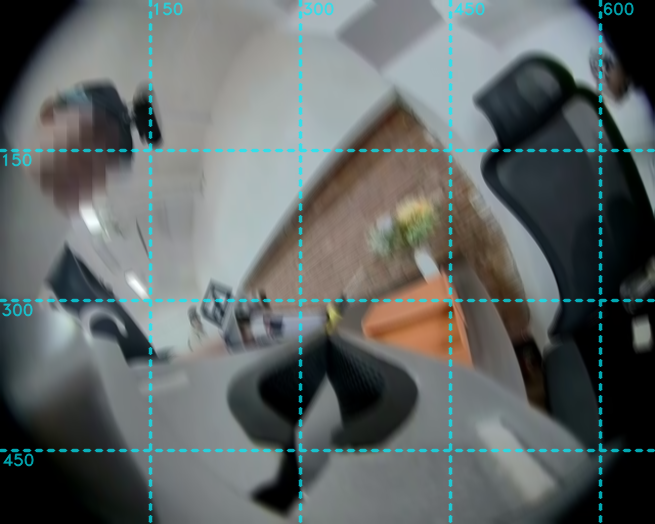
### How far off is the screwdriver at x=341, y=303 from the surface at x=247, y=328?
137 mm

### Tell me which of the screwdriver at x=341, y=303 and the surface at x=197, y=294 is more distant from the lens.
the surface at x=197, y=294

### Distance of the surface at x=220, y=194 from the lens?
1300 mm

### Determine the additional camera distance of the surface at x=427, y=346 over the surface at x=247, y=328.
86 mm

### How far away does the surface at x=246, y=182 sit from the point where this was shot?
1006 mm

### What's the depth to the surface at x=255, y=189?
966 mm

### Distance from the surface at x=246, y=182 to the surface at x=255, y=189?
143 mm

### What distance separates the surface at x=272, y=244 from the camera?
1138 mm

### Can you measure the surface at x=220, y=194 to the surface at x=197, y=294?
2990 mm

